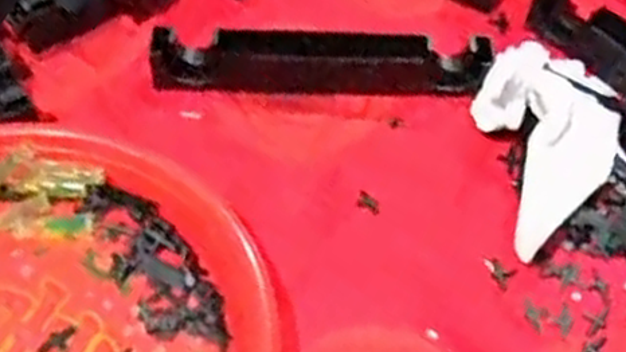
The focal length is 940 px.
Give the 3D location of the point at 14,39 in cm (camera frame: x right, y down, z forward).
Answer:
(-17.9, -8.2, 56.3)

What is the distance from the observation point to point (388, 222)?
496mm

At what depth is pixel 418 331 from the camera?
1.518 feet

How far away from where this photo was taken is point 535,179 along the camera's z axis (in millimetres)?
500

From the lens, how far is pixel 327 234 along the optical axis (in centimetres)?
48.9

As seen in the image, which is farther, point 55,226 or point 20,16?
point 20,16

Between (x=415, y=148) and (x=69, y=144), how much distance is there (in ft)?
0.62

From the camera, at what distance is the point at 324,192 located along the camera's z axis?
503 mm

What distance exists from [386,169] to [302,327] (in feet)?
0.34

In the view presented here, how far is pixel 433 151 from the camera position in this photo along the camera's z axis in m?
0.53

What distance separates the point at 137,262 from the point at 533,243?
0.20 metres

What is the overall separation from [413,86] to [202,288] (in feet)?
0.58

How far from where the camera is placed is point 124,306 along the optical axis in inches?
18.21

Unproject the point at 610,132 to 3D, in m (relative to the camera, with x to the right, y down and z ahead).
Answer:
(0.166, -0.024, 0.520)

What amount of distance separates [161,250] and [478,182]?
0.585 feet

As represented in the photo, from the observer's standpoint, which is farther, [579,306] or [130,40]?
[130,40]

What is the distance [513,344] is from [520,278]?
0.119 feet

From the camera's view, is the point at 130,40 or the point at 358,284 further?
the point at 130,40

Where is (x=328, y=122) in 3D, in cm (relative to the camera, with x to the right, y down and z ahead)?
(0.9, -3.0, 53.8)

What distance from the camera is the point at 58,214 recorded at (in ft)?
1.63

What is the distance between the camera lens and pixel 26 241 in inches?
19.07
